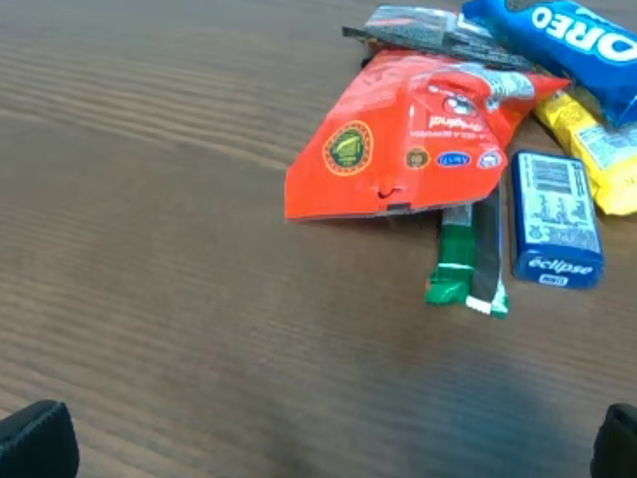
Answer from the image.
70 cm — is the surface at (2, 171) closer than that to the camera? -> Yes.
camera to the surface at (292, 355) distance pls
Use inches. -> That's 9.7 in.
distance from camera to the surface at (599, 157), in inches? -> That's 12.0 in.
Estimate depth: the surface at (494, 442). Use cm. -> Approximately 22.4 cm.
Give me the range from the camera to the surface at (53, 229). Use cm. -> Approximately 29.2 cm.
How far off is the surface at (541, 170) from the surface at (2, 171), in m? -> I get 0.297 m.
